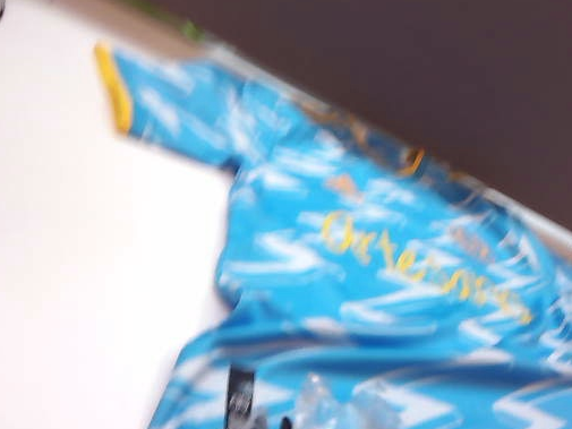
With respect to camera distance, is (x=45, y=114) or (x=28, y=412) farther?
(x=45, y=114)

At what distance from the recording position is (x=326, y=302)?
0.383m

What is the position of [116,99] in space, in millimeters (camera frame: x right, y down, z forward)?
(-152, -104, 481)

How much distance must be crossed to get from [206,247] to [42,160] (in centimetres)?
12.5

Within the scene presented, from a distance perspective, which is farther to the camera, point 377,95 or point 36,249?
point 377,95

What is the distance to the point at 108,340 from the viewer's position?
28.1cm

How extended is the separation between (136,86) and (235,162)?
0.125 metres

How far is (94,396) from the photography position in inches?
9.92

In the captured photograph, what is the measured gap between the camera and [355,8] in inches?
25.89

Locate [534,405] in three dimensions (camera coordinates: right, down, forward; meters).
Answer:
(0.215, 0.166, 0.429)

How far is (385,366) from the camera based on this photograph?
36.1 cm

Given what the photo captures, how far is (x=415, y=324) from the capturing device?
0.420 meters

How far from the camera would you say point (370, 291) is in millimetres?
444

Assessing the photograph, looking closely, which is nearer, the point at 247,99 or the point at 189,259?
the point at 189,259

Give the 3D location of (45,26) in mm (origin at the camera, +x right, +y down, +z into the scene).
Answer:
(-235, -184, 532)

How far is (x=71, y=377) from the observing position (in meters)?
0.255

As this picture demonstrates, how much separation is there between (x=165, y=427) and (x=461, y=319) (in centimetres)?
31.2

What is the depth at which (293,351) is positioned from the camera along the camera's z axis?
0.327m

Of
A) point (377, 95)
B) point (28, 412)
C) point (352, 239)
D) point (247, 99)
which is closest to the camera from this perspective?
point (28, 412)

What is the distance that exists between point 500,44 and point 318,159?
0.296 metres

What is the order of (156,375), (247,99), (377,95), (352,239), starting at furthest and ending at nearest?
(377,95) → (247,99) → (352,239) → (156,375)

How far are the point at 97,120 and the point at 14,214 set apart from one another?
0.148 metres

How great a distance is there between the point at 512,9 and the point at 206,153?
1.450ft
